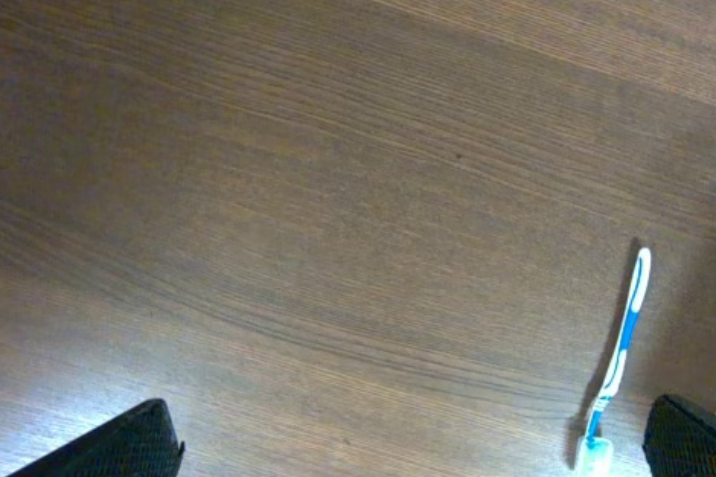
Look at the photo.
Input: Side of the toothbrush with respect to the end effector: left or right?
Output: right
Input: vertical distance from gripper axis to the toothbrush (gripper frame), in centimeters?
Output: down by 24.9 cm
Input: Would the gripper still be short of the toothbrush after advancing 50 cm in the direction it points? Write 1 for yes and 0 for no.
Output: 0
